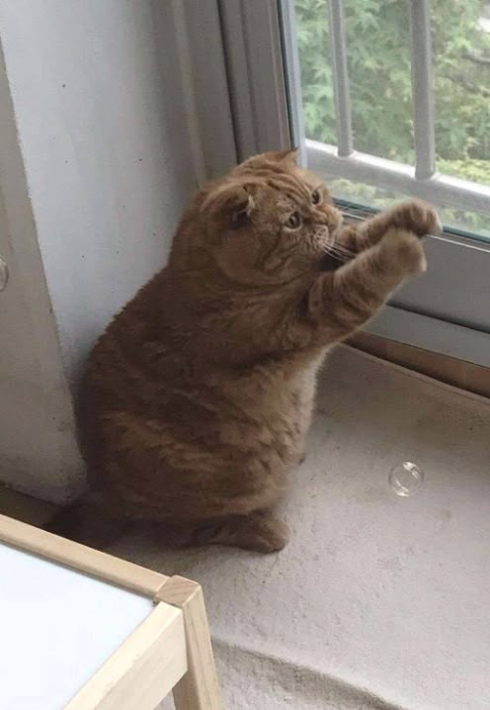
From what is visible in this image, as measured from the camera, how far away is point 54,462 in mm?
1510

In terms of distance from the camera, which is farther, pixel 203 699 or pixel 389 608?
pixel 389 608

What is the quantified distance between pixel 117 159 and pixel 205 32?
254 mm

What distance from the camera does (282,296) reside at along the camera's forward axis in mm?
1240

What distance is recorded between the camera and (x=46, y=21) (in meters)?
1.22

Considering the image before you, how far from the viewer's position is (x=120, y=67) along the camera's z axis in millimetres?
1366

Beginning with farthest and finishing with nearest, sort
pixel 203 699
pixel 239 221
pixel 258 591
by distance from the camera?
pixel 258 591 → pixel 239 221 → pixel 203 699

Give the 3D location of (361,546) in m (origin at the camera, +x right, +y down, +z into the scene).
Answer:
(0.17, 0.29, 1.41)

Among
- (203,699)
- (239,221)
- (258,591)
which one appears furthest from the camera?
(258,591)

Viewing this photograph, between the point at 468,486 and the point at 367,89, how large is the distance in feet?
2.13

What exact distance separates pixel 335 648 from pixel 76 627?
0.59 metres

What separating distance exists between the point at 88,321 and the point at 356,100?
56cm

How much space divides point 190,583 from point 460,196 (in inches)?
35.5

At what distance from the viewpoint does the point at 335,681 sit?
123cm

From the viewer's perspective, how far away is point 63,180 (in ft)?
4.26

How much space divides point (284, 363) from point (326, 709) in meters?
0.45

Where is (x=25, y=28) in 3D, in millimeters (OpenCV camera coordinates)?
(-276, -410, 1180)

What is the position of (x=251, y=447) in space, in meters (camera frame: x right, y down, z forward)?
(0.01, 0.13, 1.34)

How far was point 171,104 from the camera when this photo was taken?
1.50 metres

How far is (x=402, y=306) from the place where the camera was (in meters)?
1.59

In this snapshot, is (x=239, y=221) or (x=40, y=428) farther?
(x=40, y=428)

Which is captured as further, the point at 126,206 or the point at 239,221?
the point at 126,206

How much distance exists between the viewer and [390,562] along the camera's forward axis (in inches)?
54.4
